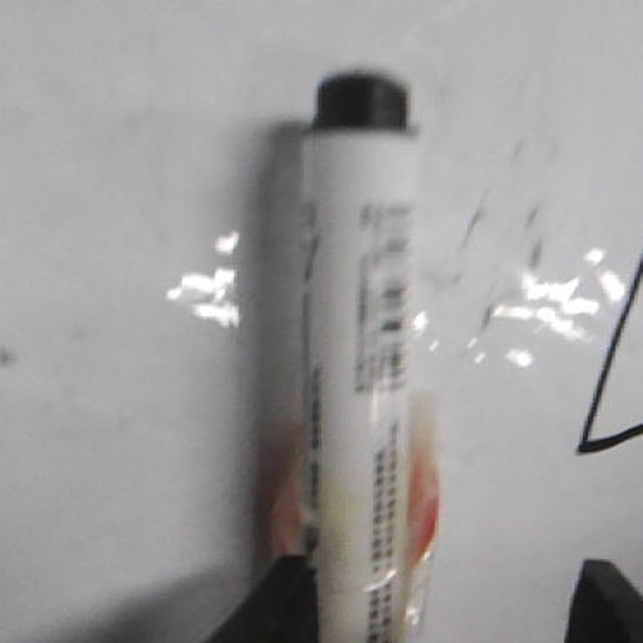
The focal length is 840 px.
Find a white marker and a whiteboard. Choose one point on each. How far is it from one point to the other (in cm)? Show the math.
White marker: at (358, 150), depth ≈ 11.4 cm
Whiteboard: at (95, 425), depth ≈ 12.8 cm
Gap across the image ≈ 5.6 cm
Depth gap = 12.8 - 11.4 = 1.4 cm
Straight-line distance = sqrt(gap across the image^2 + depth gap^2) = sqrt(5.6^2 + 1.4^2) = 5.8 cm
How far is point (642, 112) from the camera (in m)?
0.16
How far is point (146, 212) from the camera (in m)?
0.12
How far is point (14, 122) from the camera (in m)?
0.11
